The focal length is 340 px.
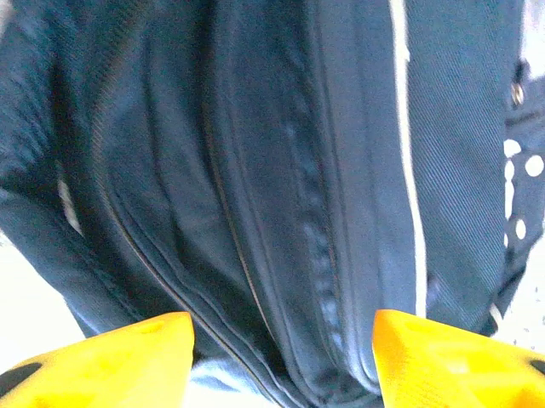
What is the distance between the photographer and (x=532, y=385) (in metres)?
0.056

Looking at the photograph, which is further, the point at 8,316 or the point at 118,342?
the point at 8,316

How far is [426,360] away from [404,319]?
19 millimetres

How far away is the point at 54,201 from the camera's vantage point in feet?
0.418

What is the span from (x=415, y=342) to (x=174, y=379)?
5.6 cm

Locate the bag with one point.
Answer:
(281, 212)

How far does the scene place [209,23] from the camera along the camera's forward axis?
0.122 metres

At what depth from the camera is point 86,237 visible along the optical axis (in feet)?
0.444

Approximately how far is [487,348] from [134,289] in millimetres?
128

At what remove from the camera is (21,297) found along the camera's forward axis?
0.479ft

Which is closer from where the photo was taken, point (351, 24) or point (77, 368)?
point (77, 368)

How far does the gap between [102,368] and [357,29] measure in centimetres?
14.2

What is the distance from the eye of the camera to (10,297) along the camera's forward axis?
144 millimetres

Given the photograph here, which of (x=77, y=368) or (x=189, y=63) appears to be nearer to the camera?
(x=77, y=368)

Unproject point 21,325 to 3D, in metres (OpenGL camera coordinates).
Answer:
(-0.115, -0.054, -0.148)

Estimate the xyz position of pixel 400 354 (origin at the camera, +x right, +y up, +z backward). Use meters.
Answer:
(0.027, -0.033, -0.073)

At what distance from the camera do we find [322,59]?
0.130m

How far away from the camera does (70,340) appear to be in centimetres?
16.1
